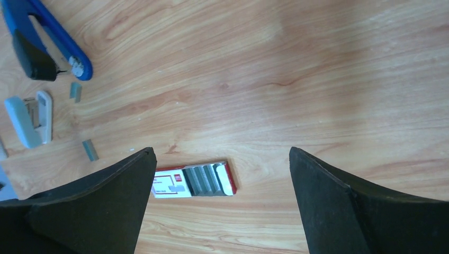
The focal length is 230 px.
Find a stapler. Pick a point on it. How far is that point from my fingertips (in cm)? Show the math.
Where the fingertips would meet: at (213, 153), depth: about 14.9 cm
Stapler: at (41, 67), depth: about 25.9 cm
Forward = object depth - fingertip depth = 25.9 - 14.9 = 11.0 cm
Right of the fingertips: about -20.2 cm
Down from the fingertips: about -8.5 cm
Straight-line distance = sqrt(forward^2 + right^2 + down^2) = sqrt(11.0^2 + (-20.2)^2 + (-8.5)^2) = 24.5 cm
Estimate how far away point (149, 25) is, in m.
0.243
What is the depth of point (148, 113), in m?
0.284
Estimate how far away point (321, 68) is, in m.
0.181
